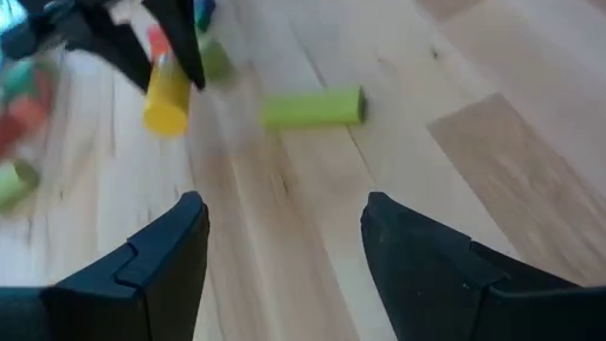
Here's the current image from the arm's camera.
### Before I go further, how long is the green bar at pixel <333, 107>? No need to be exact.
0.07 m

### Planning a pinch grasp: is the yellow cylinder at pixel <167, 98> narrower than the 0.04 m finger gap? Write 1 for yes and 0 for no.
1

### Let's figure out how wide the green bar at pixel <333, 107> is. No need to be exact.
0.02 m

